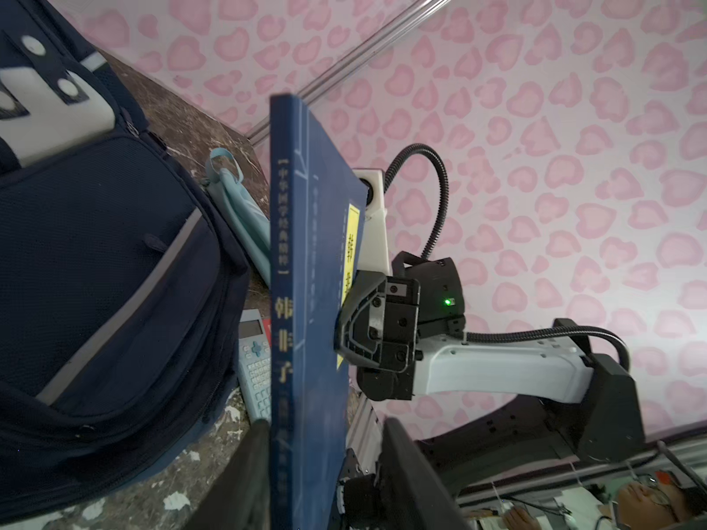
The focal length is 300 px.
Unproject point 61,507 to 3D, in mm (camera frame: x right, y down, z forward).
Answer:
(-170, 132, 155)

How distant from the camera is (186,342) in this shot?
24.9cm

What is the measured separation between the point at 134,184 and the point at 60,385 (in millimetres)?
176

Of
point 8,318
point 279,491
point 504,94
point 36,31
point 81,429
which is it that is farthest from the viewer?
point 504,94

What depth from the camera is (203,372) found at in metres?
0.251

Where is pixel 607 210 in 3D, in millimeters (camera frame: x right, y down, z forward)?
(535, -108, 686)

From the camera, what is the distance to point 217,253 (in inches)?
12.75

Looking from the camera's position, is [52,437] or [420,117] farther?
[420,117]

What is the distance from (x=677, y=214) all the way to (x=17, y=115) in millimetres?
1009

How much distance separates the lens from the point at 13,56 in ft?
0.698

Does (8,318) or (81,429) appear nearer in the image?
(8,318)

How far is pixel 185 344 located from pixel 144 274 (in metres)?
0.067

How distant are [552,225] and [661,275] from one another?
0.705 ft

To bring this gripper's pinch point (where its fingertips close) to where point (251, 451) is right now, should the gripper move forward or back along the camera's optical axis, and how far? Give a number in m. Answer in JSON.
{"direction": "back", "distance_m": 0.022}

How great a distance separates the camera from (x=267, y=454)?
77mm

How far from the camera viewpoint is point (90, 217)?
0.216m

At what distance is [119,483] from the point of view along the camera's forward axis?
17.9 centimetres

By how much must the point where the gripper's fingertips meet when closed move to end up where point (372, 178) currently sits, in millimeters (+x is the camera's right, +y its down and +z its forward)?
(24, -113, 135)

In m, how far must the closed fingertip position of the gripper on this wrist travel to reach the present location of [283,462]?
0.016

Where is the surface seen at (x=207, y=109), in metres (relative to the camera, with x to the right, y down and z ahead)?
(-0.341, -0.339, 0.661)

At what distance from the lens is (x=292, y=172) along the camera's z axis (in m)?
0.074

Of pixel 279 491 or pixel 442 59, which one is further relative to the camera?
pixel 442 59

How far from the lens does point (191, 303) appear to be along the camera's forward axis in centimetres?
26.0

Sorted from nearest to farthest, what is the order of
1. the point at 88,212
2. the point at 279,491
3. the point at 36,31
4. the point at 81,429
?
the point at 279,491 → the point at 81,429 → the point at 88,212 → the point at 36,31

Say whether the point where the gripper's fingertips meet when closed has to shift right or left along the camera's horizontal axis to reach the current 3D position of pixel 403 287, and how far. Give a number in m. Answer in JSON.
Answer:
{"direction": "right", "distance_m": 0.048}

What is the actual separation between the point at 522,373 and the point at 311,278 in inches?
12.58

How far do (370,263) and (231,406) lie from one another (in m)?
0.266
